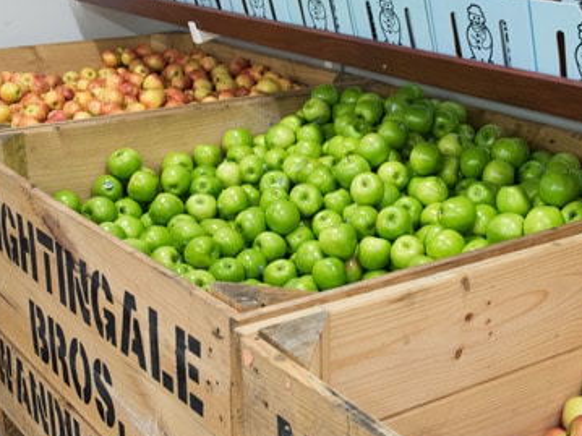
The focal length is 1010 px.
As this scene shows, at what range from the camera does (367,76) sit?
3.34 meters

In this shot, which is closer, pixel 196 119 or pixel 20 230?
pixel 20 230

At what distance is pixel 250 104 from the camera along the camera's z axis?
316cm

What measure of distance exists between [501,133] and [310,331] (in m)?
1.37

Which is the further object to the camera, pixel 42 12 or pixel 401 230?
pixel 42 12

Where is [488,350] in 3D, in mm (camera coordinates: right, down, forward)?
(357, 240, 1812)

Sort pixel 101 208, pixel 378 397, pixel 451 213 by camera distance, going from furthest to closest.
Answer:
pixel 101 208 → pixel 451 213 → pixel 378 397

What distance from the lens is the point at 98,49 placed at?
4.41 m

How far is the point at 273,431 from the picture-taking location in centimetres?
154

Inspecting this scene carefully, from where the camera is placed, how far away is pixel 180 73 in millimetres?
3889

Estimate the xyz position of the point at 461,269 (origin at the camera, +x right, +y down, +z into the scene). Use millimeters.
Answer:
(296, 90, 1748)

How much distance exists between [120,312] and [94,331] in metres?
0.18

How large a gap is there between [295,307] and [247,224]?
34.1 inches

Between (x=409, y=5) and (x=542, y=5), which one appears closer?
(x=542, y=5)

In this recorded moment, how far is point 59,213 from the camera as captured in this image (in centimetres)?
224

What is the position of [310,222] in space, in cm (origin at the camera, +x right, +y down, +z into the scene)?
(5, 1, 257)

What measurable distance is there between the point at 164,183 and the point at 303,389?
1499mm

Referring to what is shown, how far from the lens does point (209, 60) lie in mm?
3966

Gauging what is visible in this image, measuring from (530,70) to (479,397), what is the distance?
670mm

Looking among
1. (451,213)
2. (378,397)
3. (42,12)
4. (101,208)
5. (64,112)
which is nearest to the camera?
(378,397)

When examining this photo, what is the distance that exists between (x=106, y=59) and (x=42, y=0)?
1.98ft

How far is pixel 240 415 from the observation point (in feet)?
5.44

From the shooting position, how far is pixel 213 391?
1721mm
